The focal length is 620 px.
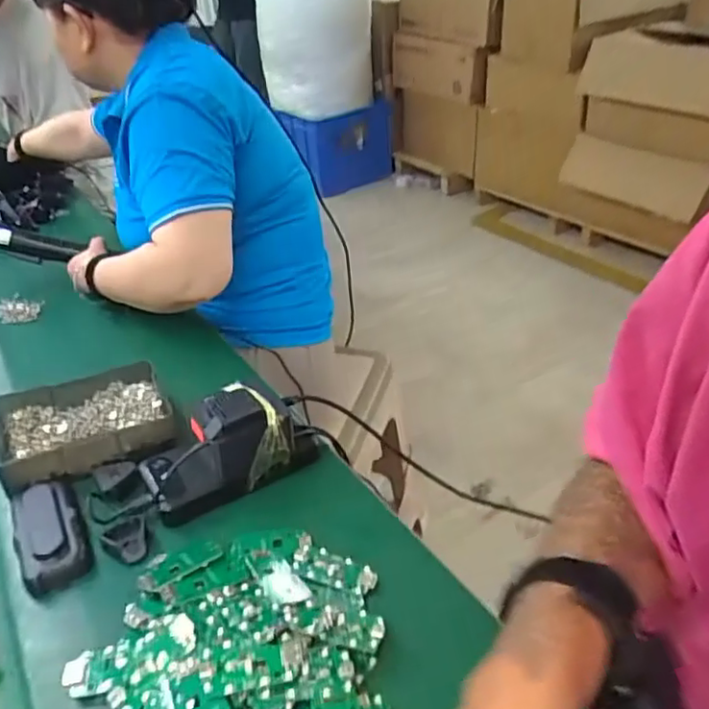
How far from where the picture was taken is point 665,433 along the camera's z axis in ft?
1.05

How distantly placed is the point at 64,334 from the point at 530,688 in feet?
2.46

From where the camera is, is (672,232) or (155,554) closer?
(155,554)

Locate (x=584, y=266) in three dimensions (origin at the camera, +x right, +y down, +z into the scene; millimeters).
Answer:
(868, -335, 2373)

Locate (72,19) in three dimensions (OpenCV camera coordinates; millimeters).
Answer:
(-376, -446, 790)

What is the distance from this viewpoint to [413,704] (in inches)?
15.69

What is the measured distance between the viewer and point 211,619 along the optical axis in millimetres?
434

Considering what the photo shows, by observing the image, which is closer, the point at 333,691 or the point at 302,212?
the point at 333,691

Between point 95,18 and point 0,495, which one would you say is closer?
point 0,495

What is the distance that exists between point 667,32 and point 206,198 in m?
2.17

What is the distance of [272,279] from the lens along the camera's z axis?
2.805 ft

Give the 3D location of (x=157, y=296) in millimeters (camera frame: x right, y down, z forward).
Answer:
(-248, -73, 761)

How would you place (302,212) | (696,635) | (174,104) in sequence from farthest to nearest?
1. (302,212)
2. (174,104)
3. (696,635)

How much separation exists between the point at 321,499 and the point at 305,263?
0.43 m

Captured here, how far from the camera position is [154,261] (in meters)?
0.74

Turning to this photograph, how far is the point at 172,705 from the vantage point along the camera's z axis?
0.39 meters

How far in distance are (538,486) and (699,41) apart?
1654 mm

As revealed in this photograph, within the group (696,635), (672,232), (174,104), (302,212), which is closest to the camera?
(696,635)

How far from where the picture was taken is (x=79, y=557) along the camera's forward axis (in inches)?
19.21

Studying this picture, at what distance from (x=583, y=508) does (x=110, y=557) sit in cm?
36.3

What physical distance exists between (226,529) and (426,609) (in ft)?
0.56

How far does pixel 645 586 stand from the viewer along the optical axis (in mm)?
361

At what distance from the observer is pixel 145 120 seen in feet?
2.37
